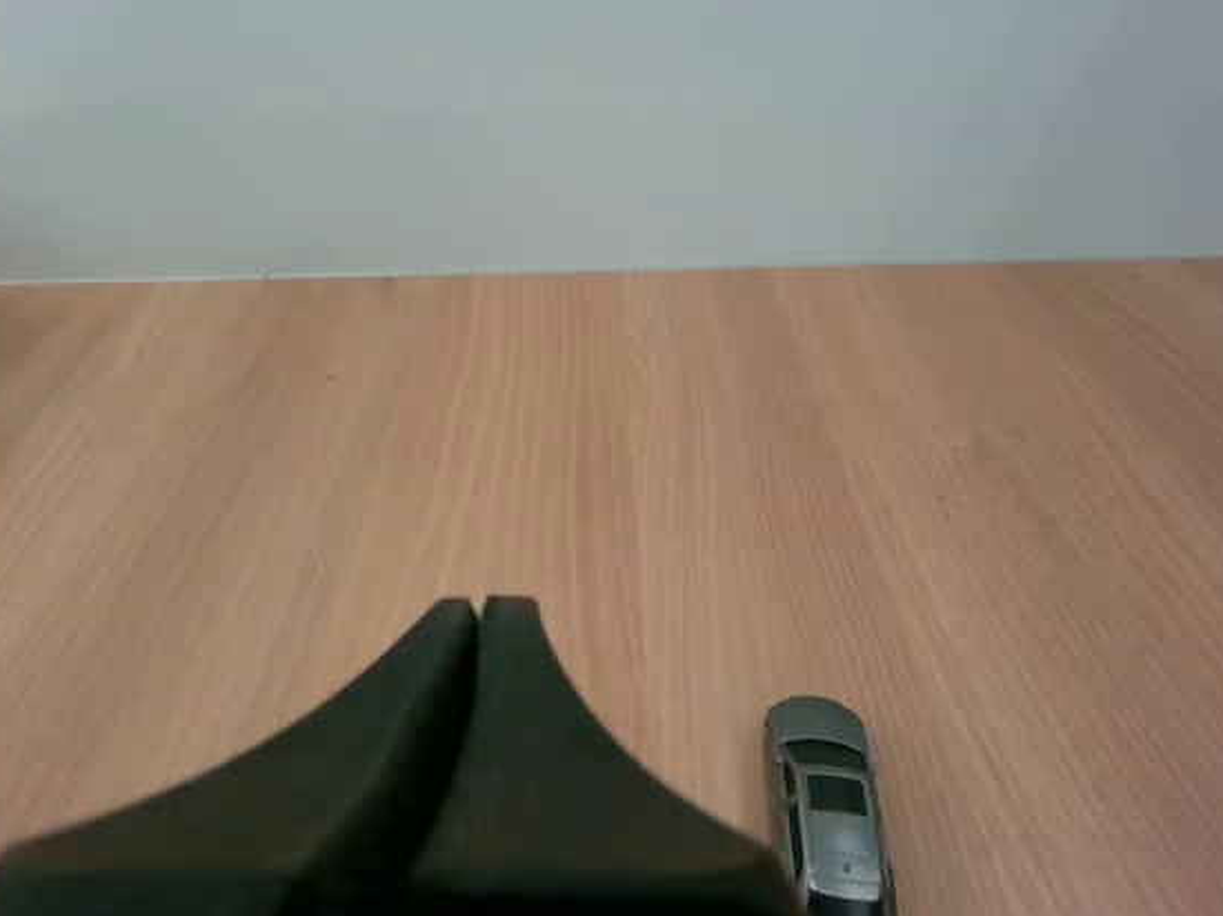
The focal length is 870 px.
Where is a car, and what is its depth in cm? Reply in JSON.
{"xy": [830, 839], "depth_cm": 19.6}
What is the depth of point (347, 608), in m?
0.29
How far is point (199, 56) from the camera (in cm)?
41.9
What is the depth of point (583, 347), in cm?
41.7
